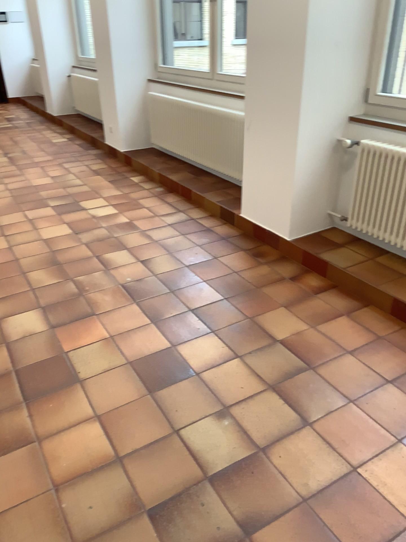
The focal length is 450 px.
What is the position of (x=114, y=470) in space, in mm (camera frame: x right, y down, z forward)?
(-332, 772, 1690)

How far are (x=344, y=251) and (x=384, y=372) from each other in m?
1.11

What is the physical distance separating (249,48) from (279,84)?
0.97ft

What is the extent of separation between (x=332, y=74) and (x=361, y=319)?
157 centimetres

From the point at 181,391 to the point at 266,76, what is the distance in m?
2.10

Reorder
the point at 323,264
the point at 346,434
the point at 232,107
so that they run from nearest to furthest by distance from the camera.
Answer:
the point at 346,434, the point at 323,264, the point at 232,107

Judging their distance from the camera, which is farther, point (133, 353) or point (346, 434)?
point (133, 353)

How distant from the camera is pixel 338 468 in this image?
1.69 m

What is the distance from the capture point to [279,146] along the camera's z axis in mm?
3109

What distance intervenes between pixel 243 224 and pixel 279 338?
1561 mm

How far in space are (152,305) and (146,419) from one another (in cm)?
91

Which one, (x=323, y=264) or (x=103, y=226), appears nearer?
(x=323, y=264)

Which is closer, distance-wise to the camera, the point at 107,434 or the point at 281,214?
the point at 107,434

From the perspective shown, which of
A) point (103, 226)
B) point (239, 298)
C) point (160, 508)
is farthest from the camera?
point (103, 226)

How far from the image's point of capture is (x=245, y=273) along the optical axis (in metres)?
3.06

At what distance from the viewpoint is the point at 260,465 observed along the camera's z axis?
170 centimetres

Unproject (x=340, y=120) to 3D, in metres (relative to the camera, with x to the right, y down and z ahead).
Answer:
(0.96, -1.00, 3.10)

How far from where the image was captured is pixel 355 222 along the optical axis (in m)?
3.13

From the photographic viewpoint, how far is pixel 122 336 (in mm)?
2439

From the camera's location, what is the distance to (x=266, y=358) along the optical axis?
2271 mm

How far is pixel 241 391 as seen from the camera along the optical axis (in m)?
2.06

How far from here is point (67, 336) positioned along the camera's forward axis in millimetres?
2441

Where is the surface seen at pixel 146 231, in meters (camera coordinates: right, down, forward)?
(-0.47, -0.29, 3.74)
